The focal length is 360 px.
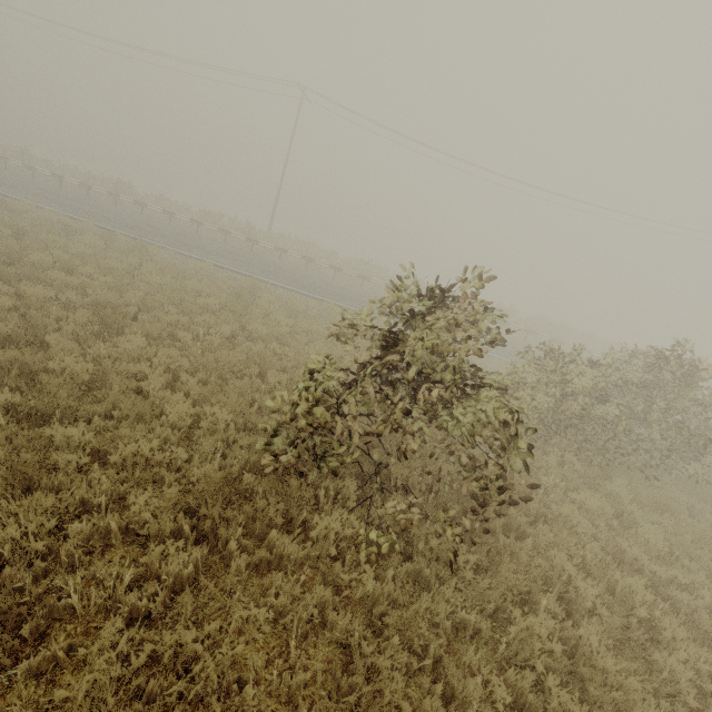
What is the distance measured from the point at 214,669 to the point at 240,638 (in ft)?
1.96

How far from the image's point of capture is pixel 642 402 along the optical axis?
994cm

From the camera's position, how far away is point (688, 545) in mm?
7082

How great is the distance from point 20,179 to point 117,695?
29957 millimetres

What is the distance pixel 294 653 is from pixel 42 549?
2.55 metres

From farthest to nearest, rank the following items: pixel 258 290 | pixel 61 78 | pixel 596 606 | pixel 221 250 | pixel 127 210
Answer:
pixel 61 78 > pixel 127 210 > pixel 221 250 > pixel 258 290 > pixel 596 606

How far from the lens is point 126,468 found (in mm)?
4988

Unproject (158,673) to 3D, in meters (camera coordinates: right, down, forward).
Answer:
(-1.71, 2.75, 3.08)

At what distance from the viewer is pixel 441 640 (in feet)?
11.9

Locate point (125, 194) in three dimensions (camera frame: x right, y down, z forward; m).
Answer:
(-16.92, -11.86, 26.09)

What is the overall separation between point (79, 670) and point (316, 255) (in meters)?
25.3

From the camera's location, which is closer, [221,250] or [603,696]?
[603,696]

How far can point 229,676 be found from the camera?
3098mm

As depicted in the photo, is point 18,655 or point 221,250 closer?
point 18,655

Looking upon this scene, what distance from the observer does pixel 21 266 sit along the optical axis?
31.9 ft

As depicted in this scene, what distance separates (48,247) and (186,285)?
4297 millimetres

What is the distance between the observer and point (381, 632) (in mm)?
4059

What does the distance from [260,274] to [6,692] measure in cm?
1705

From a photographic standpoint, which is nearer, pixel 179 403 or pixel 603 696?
pixel 603 696

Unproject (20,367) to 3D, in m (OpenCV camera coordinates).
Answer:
(-5.41, 0.19, 5.74)

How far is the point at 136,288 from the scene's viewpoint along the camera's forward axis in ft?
35.3

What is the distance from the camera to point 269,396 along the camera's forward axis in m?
7.58

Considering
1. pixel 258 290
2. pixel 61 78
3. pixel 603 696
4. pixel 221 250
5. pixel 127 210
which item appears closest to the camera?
pixel 603 696
